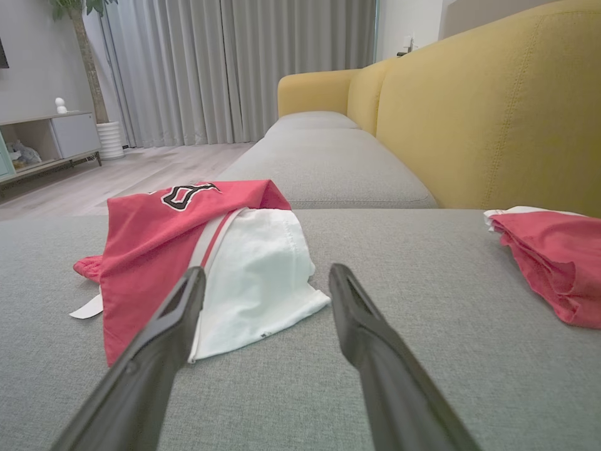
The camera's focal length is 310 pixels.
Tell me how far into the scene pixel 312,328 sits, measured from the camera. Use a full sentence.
The depth of pixel 312,328 is 241 mm.
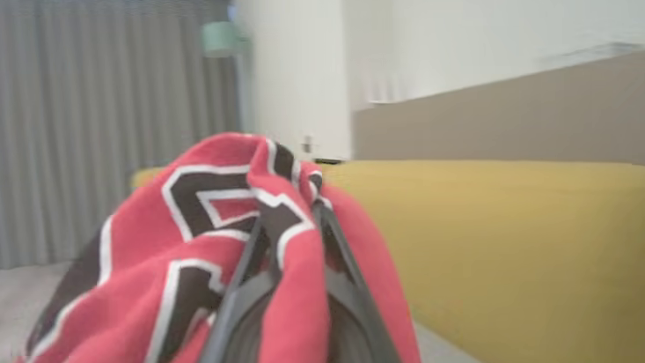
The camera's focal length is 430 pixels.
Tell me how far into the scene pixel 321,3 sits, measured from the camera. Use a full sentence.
The depth of pixel 321,3 is 2051 mm.
